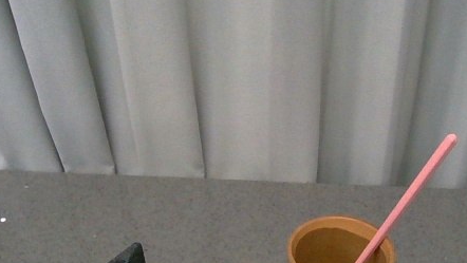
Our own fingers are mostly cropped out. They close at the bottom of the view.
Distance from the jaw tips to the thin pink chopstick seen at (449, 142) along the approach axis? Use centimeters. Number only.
18.4
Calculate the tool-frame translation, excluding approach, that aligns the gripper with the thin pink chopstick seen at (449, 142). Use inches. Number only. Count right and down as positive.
(+4.4, +2.6)
